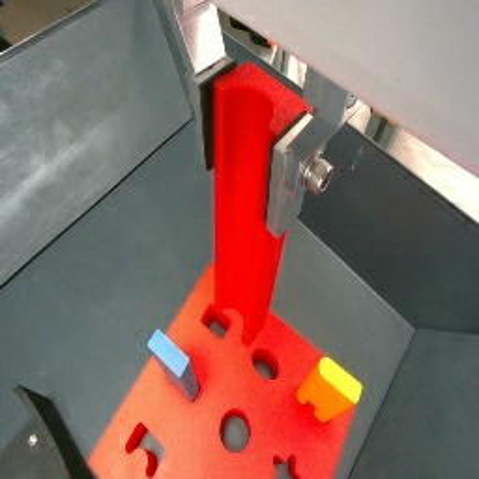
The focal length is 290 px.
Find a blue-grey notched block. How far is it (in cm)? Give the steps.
Location: (174, 363)
Endpoints: (166, 370), (188, 356)
Size in pixels = √((188 − 166)² + (370 − 356)²) = 26 px
Real size ≈ 2.4 cm
Distance = focal length × real size / size in pixels = 290 × 2.4 / 26 = 26.8 cm
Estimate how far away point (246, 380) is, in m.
0.356
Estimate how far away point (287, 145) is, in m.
0.115
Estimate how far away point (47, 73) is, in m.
0.471
